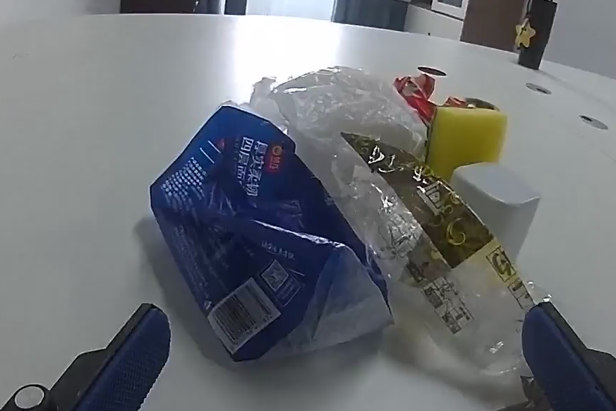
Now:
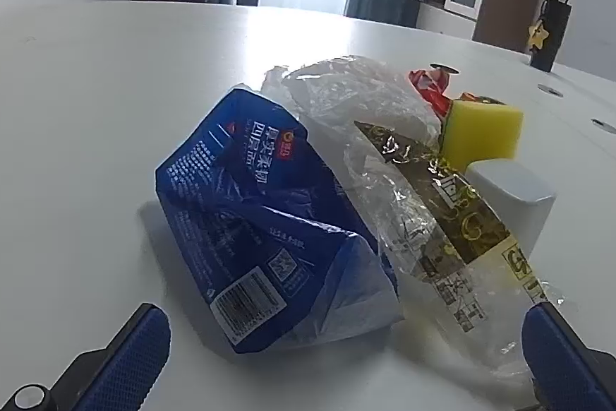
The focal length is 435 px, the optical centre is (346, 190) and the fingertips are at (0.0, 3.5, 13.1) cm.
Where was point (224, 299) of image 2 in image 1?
[220, 309]
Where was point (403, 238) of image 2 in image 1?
[391, 245]
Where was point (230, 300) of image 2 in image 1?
[226, 311]
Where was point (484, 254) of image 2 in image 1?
[469, 258]
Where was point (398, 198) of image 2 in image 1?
[385, 206]
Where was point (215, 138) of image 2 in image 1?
[206, 154]
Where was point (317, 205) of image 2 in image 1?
[307, 215]
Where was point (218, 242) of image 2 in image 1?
[213, 255]
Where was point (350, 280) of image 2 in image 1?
[339, 289]
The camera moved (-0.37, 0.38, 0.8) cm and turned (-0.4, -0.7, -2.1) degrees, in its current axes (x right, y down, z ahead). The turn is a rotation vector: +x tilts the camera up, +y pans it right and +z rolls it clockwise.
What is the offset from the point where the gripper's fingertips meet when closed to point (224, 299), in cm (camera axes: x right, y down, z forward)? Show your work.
Match in image 1: (220, 309)
Lens distortion: small
With the camera's turn undone = (220, 309) rotated by (0.4, 0.7, 2.1) degrees = (222, 301)
Shift in x = 222 - 224 = -2 px, too small to triangulate
Estimated depth ≈ 18.7 cm
Right of the camera ≈ -5.5 cm
Down from the camera ≈ 4.9 cm
From the fingertips = (right, down, depth) - fingertips = (-5.5, 4.9, 18.7) - (0.0, 3.5, 13.1) = (-5.5, 1.4, 5.6) cm
Between the fingers? no
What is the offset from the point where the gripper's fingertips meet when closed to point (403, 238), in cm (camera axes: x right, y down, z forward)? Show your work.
Match in image 1: (391, 245)
Lens distortion: small
With the camera's turn undone = (391, 245) rotated by (0.4, 0.7, 2.1) degrees = (394, 244)
Shift in x = 394 - 403 = -9 px, too small to triangulate
Estimated depth ≈ 21.9 cm
Right of the camera = (x - centre x) * depth / focal length = (403 - 346) * 21.9 / 435 = 2.9 cm
Down from the camera = (y - centre y) * depth / focal length = (238 - 190) * 21.9 / 435 = 2.4 cm
From the fingertips = (right, down, depth) - fingertips = (2.9, 2.4, 21.9) - (0.0, 3.5, 13.1) = (2.9, -1.1, 8.8) cm
Between the fingers? no
